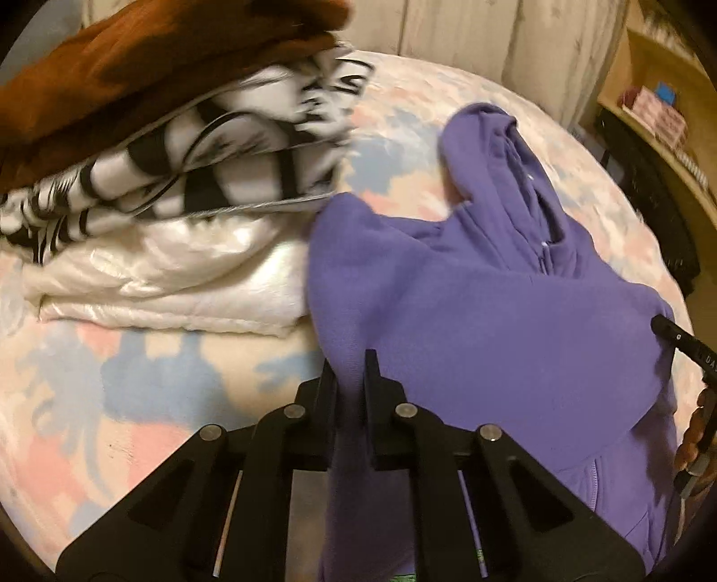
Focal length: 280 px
Input: What's the distance between the spot at pixel column 222, row 235 and the pastel patterned bedspread at column 135, row 385? Use cm. Leave out the unit.
Output: 12
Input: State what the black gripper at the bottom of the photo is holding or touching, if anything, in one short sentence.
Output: It is gripping the edge of a purple garment.
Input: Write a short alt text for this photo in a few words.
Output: Robot gripper folding clothes on a bed
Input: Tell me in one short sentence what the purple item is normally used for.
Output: It is worn on the upper body to keep warm.
